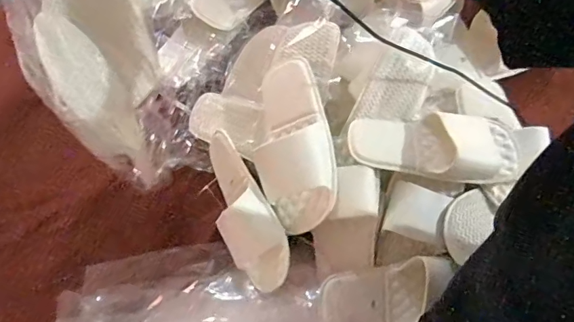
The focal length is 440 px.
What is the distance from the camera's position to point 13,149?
0.739 metres

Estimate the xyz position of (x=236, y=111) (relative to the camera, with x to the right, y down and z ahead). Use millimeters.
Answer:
(-82, -80, 713)

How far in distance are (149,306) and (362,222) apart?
299 mm

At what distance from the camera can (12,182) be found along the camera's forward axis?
71.2 cm

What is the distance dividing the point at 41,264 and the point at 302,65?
0.465 m

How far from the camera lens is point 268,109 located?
0.680m

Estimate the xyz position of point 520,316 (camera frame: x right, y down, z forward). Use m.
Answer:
(0.243, 0.162, 0.456)

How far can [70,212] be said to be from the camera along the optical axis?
2.172 ft

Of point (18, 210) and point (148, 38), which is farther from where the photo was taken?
point (18, 210)

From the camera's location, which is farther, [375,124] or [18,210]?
[18,210]

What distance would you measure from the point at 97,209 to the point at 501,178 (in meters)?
0.580

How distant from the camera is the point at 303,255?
61.6 cm

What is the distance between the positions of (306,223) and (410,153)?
0.172m

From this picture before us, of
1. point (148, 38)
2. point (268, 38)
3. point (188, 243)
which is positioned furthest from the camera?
point (268, 38)

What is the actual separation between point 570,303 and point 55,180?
705 millimetres

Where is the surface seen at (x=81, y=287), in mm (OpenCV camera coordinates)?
(-269, 166, 580)

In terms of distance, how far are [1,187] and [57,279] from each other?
0.741ft

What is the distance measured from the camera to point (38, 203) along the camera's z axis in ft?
2.241

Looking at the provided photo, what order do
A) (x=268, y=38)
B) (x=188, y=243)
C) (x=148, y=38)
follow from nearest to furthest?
(x=148, y=38) → (x=188, y=243) → (x=268, y=38)

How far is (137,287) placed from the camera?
23.24 inches

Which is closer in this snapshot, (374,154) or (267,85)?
(374,154)

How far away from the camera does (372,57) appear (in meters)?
0.656

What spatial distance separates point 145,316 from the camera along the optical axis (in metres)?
0.562
